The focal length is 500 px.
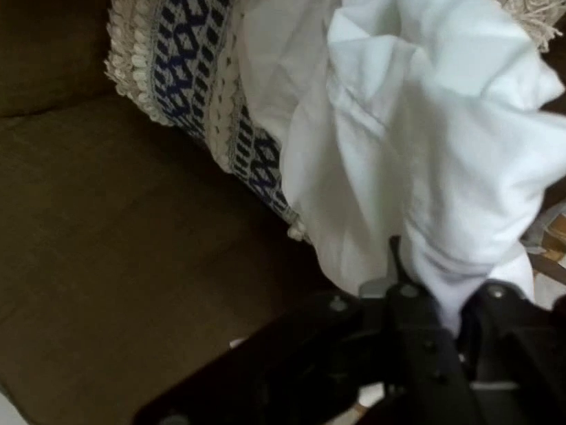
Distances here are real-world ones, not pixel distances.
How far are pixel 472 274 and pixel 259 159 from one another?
445 mm

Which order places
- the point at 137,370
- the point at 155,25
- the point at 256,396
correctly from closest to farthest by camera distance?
1. the point at 256,396
2. the point at 155,25
3. the point at 137,370

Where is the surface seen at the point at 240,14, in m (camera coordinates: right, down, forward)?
(-0.038, -0.182, 0.470)

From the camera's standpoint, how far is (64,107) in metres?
0.881

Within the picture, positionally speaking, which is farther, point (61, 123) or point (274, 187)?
point (61, 123)

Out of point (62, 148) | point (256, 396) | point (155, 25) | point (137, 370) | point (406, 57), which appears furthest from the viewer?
point (62, 148)

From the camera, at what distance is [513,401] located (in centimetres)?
8.8

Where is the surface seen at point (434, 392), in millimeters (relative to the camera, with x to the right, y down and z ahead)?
(25, 30, 82)

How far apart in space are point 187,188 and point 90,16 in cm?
29.7

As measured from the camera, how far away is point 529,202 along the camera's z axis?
13.4 centimetres

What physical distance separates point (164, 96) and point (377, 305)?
0.564 meters

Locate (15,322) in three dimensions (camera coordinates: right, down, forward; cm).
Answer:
(-37.8, 15.6, 75.6)

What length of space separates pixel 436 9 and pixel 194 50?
1.423 ft

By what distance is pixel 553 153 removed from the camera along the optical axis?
12.9 cm

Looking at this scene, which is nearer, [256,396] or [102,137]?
[256,396]

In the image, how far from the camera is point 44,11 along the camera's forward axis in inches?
29.57

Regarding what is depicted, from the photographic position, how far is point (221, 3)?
49.0 centimetres

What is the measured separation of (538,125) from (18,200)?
80.7 cm

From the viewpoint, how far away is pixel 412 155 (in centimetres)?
15.0

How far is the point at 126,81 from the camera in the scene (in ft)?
2.247

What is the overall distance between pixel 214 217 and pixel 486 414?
739mm

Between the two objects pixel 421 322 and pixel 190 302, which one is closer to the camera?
pixel 421 322

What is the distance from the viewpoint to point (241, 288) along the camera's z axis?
776 millimetres
